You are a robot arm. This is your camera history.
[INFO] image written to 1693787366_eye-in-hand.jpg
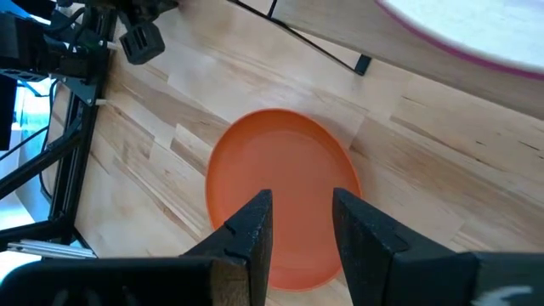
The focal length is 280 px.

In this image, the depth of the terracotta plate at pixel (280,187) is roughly 13 inches.
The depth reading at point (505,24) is 4 inches.
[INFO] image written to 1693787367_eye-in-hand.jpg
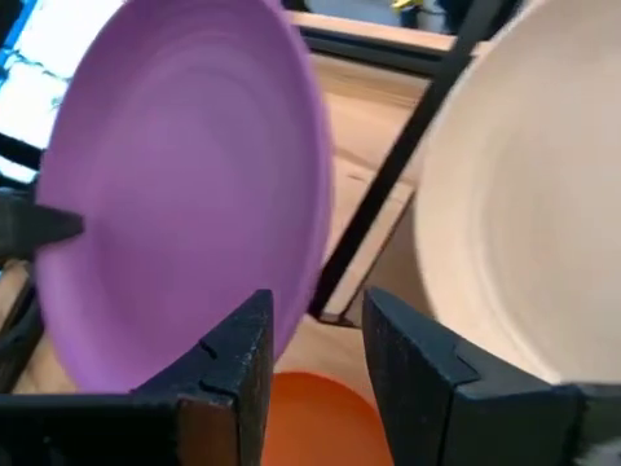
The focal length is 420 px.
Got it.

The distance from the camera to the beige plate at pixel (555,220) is 7 inches.
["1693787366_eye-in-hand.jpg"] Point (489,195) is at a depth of 9 inches.
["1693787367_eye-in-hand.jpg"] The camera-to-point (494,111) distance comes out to 7 inches.
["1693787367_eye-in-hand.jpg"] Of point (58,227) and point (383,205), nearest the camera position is point (383,205).
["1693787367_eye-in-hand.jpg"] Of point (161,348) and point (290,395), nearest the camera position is point (161,348).
